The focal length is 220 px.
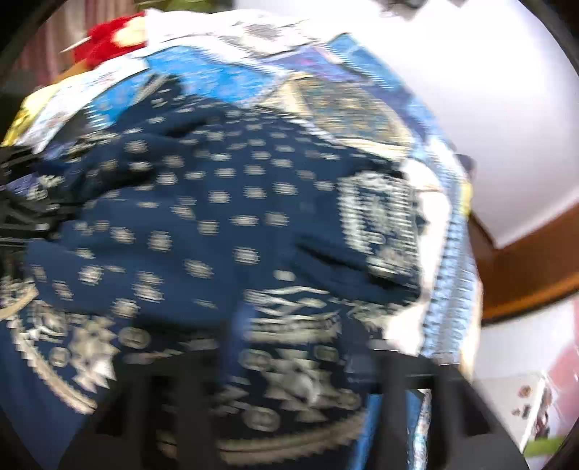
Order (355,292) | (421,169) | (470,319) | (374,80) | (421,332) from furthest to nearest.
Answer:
(374,80)
(421,169)
(470,319)
(421,332)
(355,292)

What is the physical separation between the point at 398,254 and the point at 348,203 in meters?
0.066

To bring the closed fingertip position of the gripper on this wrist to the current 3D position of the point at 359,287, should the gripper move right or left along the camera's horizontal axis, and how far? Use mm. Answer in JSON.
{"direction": "right", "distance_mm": 49}

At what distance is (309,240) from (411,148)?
0.894ft

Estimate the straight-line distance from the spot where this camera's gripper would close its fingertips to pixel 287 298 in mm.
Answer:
6

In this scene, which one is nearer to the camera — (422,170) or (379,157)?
(379,157)

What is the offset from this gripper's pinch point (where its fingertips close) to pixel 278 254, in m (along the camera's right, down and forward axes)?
(-0.010, -0.029, 0.027)

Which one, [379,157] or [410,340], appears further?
[379,157]

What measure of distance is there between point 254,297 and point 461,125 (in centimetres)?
167.8

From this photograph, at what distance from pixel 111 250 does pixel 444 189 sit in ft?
1.524

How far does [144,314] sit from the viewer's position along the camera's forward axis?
0.089 m

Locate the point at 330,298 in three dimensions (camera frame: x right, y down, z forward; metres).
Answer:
(0.026, 0.037, 0.144)

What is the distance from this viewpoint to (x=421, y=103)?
517 millimetres

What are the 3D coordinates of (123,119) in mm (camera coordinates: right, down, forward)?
(-237, -176, 208)

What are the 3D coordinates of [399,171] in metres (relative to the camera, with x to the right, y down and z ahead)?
(0.134, -0.090, 0.242)

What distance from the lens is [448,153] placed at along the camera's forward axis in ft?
1.366

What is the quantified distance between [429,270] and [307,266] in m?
0.161

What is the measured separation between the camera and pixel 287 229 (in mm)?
168

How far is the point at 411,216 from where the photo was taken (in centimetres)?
21.6

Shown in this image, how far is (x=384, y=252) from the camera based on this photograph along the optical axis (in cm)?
17.6

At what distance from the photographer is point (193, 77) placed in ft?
0.951

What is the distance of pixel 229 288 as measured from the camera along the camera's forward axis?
0.414ft

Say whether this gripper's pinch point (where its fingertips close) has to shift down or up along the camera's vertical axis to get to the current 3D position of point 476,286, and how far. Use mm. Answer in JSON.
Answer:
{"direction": "down", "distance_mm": 23}

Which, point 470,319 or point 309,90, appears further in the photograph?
point 309,90

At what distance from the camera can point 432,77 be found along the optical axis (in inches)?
34.15

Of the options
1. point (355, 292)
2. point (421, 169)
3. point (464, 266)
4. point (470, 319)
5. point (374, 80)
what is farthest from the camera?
point (374, 80)

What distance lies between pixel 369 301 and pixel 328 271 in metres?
0.038
